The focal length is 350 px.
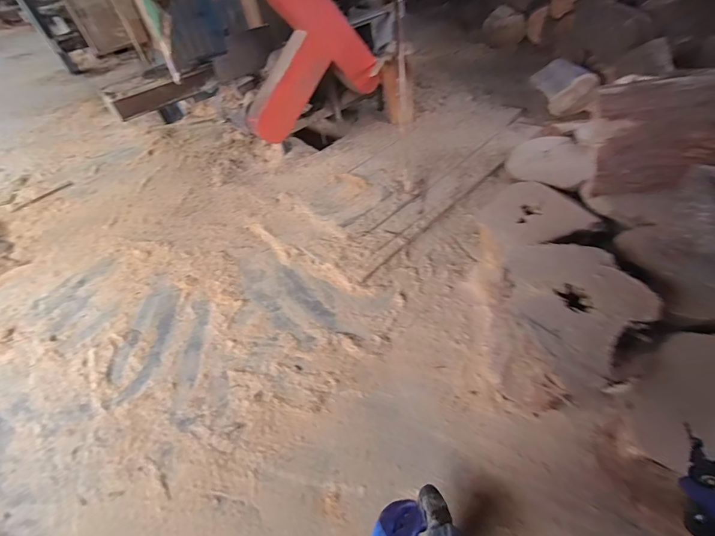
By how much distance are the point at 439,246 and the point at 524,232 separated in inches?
30.96

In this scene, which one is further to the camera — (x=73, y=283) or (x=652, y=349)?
(x=73, y=283)

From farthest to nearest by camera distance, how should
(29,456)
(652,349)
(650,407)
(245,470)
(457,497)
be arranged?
(29,456), (245,470), (457,497), (652,349), (650,407)

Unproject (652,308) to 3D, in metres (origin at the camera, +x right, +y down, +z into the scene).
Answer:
(0.896, 0.123, 1.049)

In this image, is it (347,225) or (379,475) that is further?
(347,225)

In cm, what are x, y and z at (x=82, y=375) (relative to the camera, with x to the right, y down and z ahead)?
(-142.8, 55.9, 179.5)

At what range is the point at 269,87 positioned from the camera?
8.338ft

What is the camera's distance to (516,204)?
5.104 feet

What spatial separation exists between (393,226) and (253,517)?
169.7 cm

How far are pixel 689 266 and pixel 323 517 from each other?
149.6cm

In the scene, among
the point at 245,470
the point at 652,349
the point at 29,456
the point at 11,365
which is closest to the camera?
the point at 652,349

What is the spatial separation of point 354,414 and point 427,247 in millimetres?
1081

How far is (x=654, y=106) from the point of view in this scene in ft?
3.999

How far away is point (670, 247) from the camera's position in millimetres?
1090

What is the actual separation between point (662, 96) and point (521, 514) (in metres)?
1.546

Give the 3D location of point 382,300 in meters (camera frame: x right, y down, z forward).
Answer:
(0.138, 0.182, 1.922)

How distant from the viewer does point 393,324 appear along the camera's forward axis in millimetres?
1824

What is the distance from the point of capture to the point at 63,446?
1563 mm

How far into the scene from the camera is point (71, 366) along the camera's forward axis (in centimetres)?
183.4

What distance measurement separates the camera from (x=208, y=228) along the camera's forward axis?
98.79 inches

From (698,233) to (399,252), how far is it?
4.378ft

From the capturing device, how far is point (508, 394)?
145.3 centimetres

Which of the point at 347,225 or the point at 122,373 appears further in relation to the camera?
the point at 347,225
